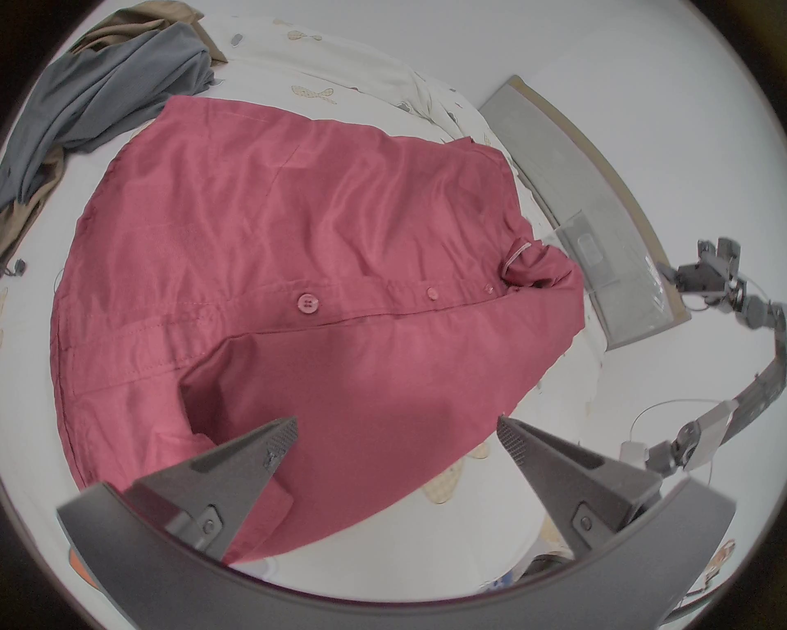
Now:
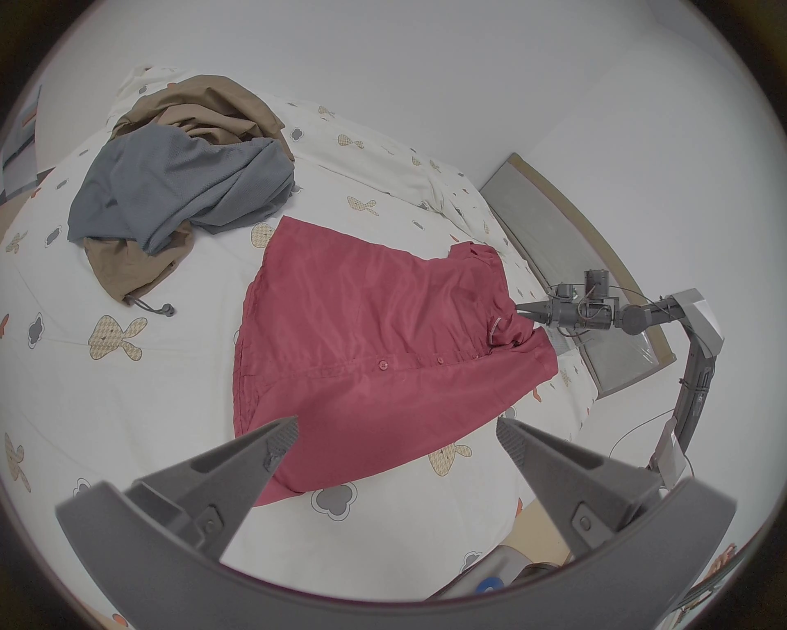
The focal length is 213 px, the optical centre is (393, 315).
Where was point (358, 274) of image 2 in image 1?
[279, 151]
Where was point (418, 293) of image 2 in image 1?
[390, 179]
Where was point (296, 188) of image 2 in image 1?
[216, 81]
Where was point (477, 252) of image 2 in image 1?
[481, 151]
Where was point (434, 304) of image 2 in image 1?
[419, 203]
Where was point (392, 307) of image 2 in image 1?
[339, 199]
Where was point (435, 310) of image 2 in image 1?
[421, 212]
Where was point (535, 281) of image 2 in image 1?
[542, 213]
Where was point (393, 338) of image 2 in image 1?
[336, 251]
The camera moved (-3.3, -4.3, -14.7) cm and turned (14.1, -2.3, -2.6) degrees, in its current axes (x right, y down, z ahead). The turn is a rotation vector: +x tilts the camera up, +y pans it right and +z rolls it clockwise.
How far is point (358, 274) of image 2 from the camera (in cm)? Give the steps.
Same point in image 1: (279, 151)
Lens distortion: too large to triangulate
Estimated depth ≈ 32.4 cm
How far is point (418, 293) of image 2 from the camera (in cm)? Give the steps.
Same point in image 1: (390, 179)
Lens distortion: too large to triangulate
Estimated depth ≈ 35.5 cm
